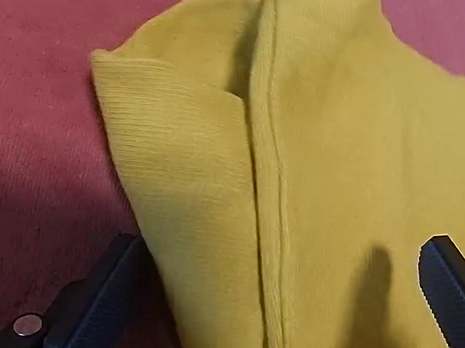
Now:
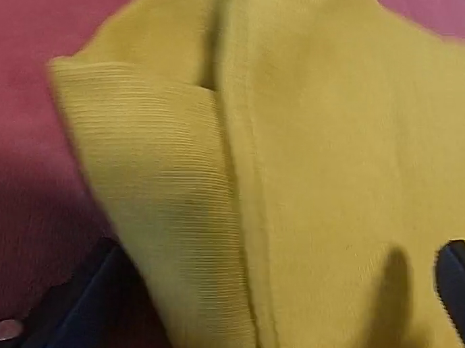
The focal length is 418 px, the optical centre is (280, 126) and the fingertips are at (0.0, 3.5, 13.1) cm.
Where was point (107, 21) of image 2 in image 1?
[143, 23]
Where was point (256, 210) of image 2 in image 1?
[274, 212]
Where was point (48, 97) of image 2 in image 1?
[85, 86]
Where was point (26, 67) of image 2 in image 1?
[62, 56]
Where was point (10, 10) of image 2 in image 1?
[50, 1]
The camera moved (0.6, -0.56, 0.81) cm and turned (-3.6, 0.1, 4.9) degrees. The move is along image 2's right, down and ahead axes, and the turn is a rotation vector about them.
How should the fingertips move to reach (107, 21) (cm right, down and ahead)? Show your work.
In image 1: (143, 23)
Lens distortion: too large to triangulate
Depth ≈ 12.6 cm
Right of the camera ≈ -5.7 cm
Down from the camera ≈ -3.5 cm
Offset = (right, down, depth) - fingertips = (-5.7, -3.5, 12.6) - (0.0, 3.5, 13.1) = (-5.7, -7.0, -0.5) cm
If I closed now, would that point be between the fingertips? no
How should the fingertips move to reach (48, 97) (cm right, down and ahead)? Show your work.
In image 1: (85, 86)
Lens distortion: too large to triangulate
Depth ≈ 11.3 cm
Right of the camera ≈ -7.0 cm
Down from the camera ≈ -0.9 cm
Offset = (right, down, depth) - fingertips = (-7.0, -0.9, 11.3) - (0.0, 3.5, 13.1) = (-7.0, -4.4, -1.8) cm
If I closed now, would that point be between the fingertips? no
